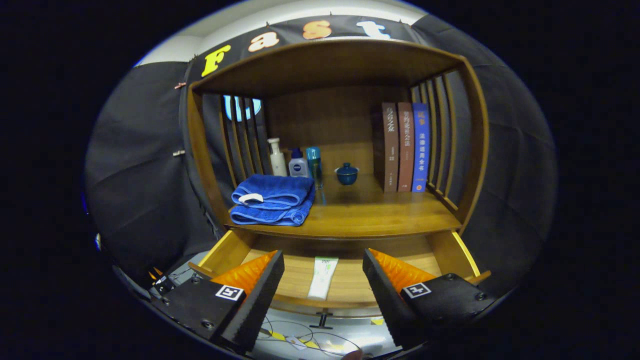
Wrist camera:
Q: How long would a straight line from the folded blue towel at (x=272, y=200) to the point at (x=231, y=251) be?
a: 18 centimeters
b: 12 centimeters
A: a
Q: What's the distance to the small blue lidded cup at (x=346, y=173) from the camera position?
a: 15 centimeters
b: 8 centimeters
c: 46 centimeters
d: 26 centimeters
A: c
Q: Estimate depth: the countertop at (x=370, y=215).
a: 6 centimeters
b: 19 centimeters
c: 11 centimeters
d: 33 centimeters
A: d
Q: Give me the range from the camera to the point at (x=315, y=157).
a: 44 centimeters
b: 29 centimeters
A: a
